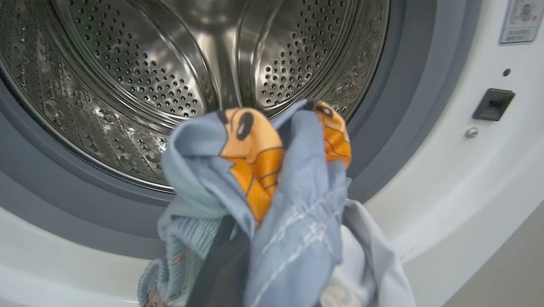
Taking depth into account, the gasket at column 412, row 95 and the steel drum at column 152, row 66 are 46.1 cm apart.
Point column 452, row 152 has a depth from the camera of 21.7 cm.
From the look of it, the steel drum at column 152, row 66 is 50.5 cm from the camera.
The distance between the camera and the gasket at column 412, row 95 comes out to 18.5 cm.
